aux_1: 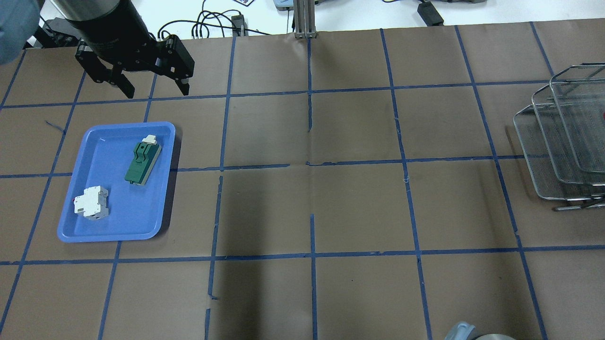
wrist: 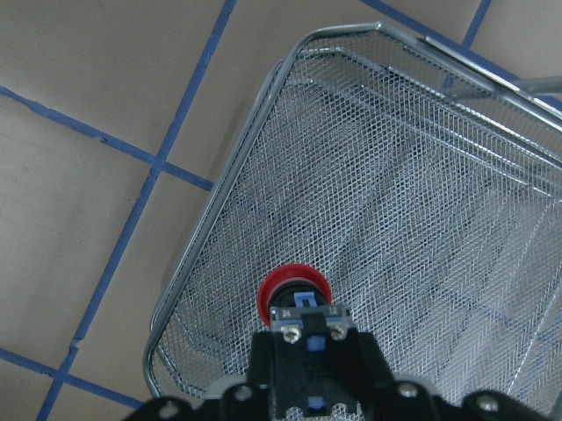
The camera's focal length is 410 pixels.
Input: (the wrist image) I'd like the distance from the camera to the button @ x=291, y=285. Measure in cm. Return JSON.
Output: {"answer_cm": 20.3}
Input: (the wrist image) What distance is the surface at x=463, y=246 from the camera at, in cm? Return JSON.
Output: {"answer_cm": 43.1}
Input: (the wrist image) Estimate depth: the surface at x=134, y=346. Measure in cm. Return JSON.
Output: {"answer_cm": 41.7}
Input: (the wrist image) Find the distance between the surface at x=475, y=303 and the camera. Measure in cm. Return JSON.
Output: {"answer_cm": 43.7}
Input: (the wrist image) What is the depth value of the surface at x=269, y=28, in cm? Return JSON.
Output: {"answer_cm": 40.4}
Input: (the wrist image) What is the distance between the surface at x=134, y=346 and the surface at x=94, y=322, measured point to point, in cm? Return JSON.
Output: {"answer_cm": 4.7}
